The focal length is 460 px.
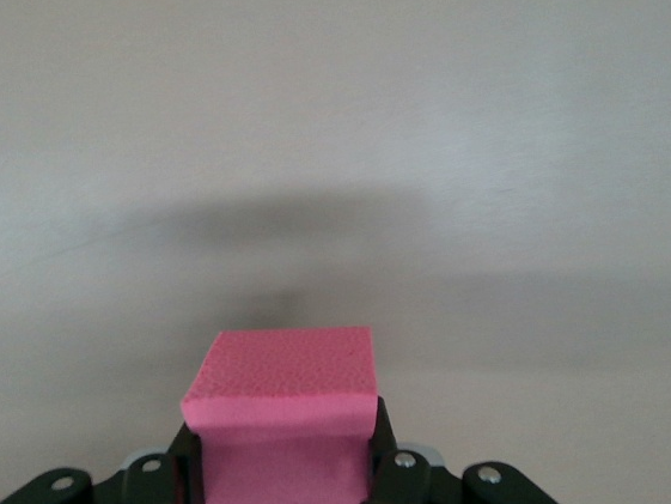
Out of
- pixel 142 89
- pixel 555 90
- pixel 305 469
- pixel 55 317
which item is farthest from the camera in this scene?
pixel 55 317

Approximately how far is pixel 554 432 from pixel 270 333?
23.1cm

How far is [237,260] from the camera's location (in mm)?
305

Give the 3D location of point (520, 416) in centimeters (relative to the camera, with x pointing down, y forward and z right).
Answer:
(10.6, 30.2, 11.9)

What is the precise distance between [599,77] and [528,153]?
0.058 meters

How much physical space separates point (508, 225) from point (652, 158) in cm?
9.0

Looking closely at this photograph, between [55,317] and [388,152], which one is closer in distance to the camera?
[388,152]

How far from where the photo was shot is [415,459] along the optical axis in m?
0.116

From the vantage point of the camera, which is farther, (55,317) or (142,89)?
(55,317)

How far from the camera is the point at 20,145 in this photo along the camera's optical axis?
0.309 metres

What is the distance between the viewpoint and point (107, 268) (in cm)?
31.4

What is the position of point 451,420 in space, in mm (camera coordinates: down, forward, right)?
(111, 306, 76)

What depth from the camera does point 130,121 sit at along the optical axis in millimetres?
300

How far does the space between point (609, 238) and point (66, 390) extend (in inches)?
14.96

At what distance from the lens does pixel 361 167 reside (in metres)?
0.291

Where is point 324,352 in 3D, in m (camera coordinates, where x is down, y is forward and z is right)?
(0.032, 0.148, -0.004)

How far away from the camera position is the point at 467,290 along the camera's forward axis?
11.59 inches

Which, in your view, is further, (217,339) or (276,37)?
(276,37)

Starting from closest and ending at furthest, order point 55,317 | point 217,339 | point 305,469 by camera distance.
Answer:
point 305,469 < point 217,339 < point 55,317

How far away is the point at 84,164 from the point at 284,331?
225 millimetres

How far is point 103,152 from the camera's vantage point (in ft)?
0.998

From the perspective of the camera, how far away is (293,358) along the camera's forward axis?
0.476 feet

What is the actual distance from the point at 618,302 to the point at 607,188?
0.230 ft
